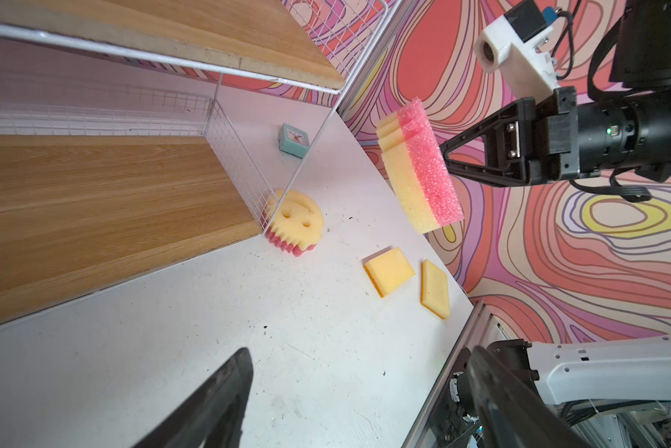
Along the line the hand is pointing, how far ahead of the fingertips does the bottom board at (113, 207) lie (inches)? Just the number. 8.0
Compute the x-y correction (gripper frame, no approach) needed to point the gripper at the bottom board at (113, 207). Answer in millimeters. left by 280 and down by 28
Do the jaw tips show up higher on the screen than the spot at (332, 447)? yes
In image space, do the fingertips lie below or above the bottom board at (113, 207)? below
